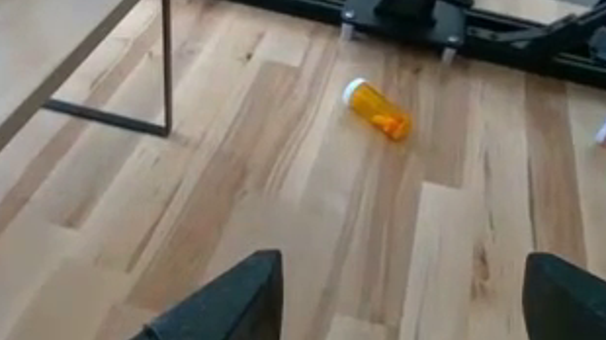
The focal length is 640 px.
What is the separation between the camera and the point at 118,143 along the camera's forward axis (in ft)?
1.65

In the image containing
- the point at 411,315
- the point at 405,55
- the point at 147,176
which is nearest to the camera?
the point at 411,315

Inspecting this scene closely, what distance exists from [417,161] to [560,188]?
4.83 inches

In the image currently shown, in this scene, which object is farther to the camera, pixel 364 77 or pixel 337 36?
pixel 337 36

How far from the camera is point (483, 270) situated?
1.458 ft

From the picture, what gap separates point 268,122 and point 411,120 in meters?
0.13

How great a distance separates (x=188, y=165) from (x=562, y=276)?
0.42 meters

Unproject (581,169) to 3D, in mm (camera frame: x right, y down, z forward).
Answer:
(244, -1, 535)

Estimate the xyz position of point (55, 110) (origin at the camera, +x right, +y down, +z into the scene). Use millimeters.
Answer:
(-196, -48, 524)

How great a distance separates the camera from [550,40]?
24.33 inches

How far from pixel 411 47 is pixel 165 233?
0.34 metres

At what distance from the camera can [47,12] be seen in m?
0.36

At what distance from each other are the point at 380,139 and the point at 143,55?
22.9 cm

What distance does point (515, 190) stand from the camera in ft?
1.67

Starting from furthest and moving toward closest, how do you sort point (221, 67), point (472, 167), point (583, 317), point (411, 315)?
point (221, 67) > point (472, 167) > point (411, 315) > point (583, 317)

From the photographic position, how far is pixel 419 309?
16.31 inches

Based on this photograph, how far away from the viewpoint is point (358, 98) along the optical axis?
0.55 metres

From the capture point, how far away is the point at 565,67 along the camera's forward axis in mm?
628

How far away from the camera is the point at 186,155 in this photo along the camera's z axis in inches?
19.66

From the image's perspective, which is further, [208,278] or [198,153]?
[198,153]

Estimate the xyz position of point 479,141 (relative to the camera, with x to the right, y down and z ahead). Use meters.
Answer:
(0.156, -0.025, 0.548)

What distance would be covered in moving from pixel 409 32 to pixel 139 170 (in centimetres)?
30.3

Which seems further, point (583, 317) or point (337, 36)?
point (337, 36)
